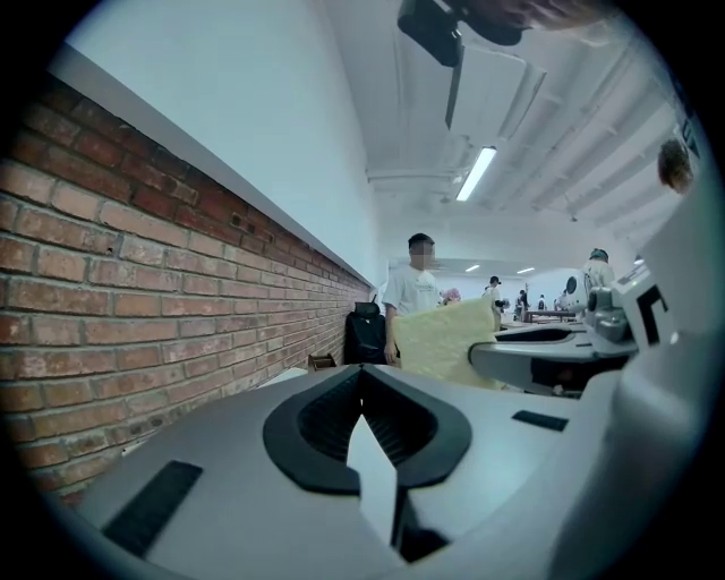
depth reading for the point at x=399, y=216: 3.44 metres.
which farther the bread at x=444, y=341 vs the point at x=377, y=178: The point at x=377, y=178.
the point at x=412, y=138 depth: 1.73 metres.
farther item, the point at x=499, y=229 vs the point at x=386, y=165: The point at x=499, y=229.
